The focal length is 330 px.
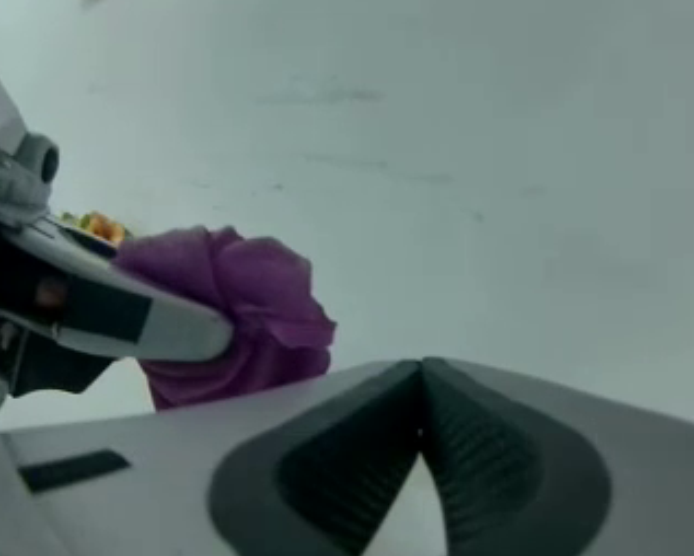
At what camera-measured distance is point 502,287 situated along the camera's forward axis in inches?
10.13

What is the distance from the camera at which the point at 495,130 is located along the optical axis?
21.7 centimetres

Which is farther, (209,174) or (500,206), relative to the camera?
(209,174)

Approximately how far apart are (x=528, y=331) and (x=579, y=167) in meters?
0.144

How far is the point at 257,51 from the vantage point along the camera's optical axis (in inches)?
10.99

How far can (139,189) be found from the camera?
41.5cm

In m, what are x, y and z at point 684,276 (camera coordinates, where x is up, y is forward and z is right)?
(-0.016, 0.189, 0.266)

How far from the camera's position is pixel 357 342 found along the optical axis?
334 millimetres

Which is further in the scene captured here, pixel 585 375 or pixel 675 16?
pixel 585 375

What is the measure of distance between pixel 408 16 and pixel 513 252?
21.5 cm

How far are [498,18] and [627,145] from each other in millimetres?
143

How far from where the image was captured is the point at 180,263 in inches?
5.97

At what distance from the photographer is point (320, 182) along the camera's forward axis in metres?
0.295

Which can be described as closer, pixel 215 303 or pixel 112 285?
pixel 112 285

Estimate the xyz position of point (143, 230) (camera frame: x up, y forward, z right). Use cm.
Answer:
(5.2, 43.5, -27.8)

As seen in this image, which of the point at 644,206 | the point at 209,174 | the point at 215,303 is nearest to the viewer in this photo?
the point at 215,303

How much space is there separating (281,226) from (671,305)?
0.361 meters

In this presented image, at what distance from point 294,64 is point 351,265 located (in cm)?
19.4

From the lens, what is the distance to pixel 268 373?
16.4 centimetres

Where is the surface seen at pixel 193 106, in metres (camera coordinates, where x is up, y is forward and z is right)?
(0.180, 0.333, -0.179)

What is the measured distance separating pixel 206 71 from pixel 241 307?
296mm

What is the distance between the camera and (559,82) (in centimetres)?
18.3

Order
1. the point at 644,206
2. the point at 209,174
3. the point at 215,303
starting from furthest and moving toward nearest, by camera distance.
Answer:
the point at 209,174 > the point at 644,206 > the point at 215,303
